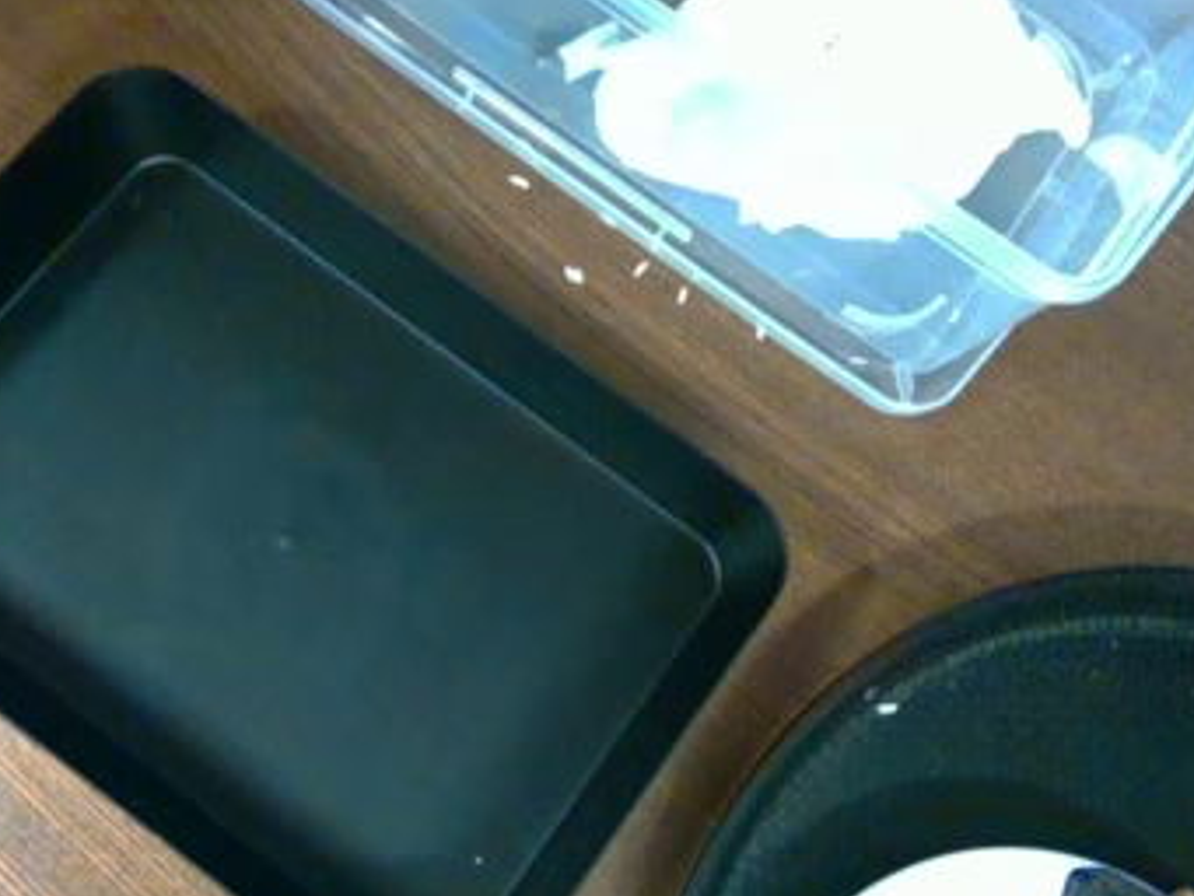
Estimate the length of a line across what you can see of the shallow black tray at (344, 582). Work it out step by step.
Actual span ≈ 19.8 cm
Edge pixels: (84, 772), (454, 279)
Span in pixels = √((454 − 84)² + (772 − 279)²) = 616 px
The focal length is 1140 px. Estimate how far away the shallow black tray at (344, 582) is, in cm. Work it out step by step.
Depth = focal length × actual span ÷ span in pixels = 1140 × 19.8 ÷ 616 = 36.6 cm
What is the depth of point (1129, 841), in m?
0.378
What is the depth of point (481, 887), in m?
0.357
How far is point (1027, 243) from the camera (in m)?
0.415
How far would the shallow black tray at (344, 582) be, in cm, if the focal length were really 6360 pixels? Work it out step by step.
Depth = focal length × actual span ÷ span in pixels = 6360 × 19.8 ÷ 616 = 204.4 cm
